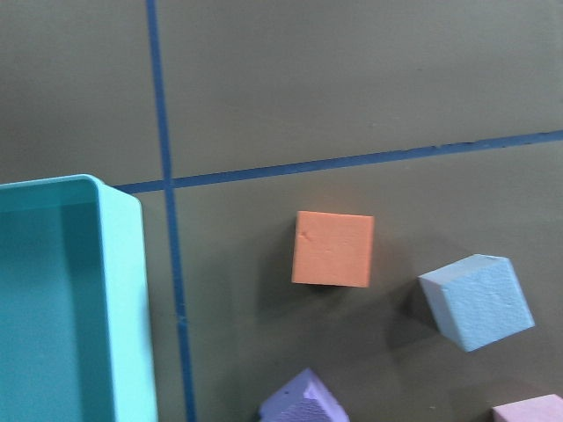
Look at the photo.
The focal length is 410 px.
The camera sees the spot at (197, 239) at a depth of 40 centimetres.
The spot at (32, 278) lies at roughly 41 centimetres from the camera.
Judging by eye, the spot at (76, 375) is 40 centimetres from the camera.
